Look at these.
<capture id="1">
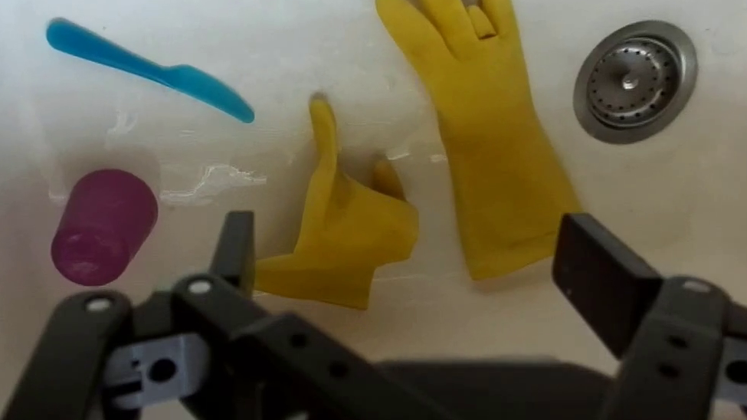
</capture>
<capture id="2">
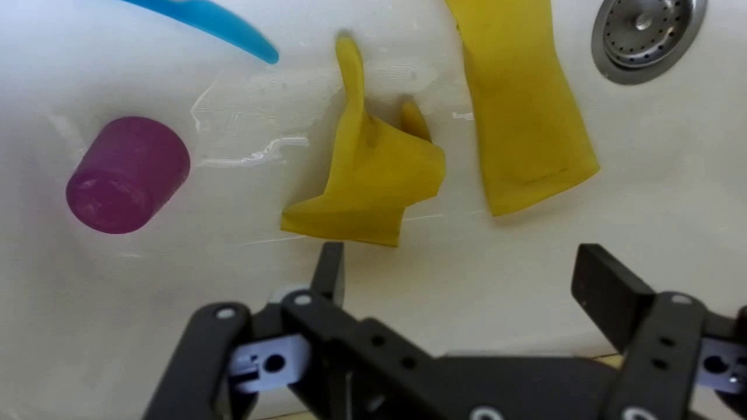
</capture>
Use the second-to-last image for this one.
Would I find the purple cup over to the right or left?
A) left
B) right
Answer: A)
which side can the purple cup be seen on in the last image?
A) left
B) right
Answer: A)
